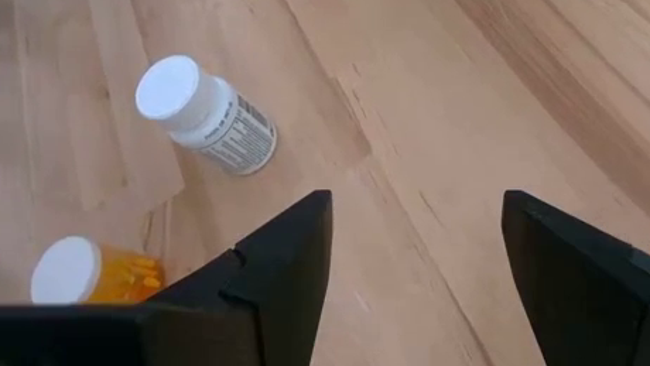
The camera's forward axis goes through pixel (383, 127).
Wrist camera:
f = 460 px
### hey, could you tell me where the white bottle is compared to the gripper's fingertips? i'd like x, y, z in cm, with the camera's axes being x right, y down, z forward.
(-12.0, -3.4, 15.4)

